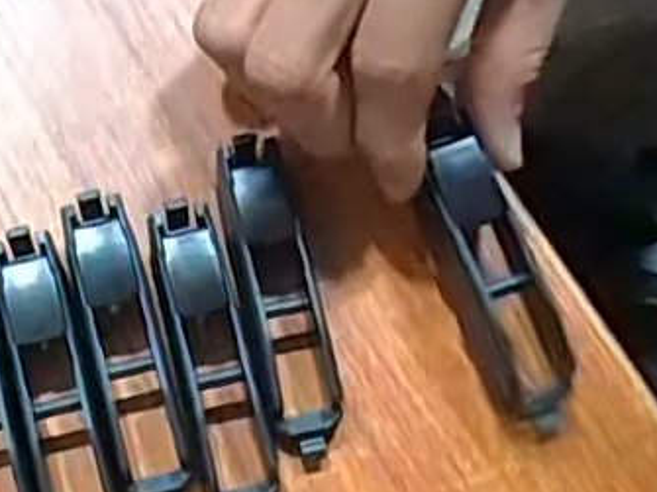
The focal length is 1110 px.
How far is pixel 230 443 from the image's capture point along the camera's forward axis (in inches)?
10.36

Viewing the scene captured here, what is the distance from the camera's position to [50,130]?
0.913 feet

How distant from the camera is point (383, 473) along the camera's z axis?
0.867 feet

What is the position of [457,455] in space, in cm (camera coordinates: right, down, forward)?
(2.9, 4.9, 26.8)

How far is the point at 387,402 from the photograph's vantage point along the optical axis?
0.27m

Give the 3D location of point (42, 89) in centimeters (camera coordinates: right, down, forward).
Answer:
(-7.4, -4.1, 28.1)

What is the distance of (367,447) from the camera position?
26.5cm

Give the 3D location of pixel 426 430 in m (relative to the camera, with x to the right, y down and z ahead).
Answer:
(0.022, 0.043, 0.269)

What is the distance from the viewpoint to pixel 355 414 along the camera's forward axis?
26.7 centimetres

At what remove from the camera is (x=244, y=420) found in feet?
0.86

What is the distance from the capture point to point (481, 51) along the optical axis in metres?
0.25

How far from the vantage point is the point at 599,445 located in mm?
274
